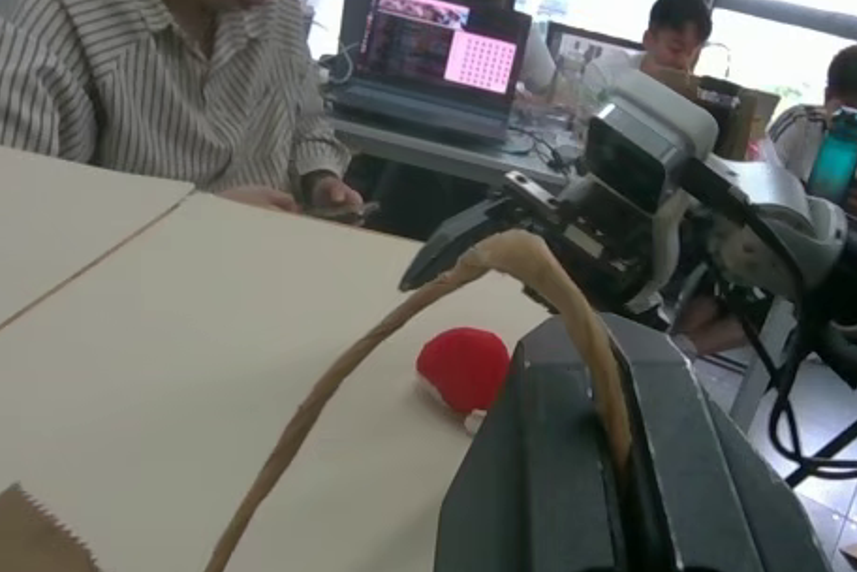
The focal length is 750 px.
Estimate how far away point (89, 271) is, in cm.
54.2
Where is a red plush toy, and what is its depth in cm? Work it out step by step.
Position in the image: (461, 365)
Edges: (440, 397), (503, 340)
Span in the image = sqrt((503 - 440)^2 + (397 - 340)^2) = 85 px
Actual span: about 5.6 cm
Distance = focal length * actual span / span in the image = 750 * 5.6 / 85 = 49.4 cm
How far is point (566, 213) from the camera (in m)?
0.337
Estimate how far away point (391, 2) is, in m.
1.249
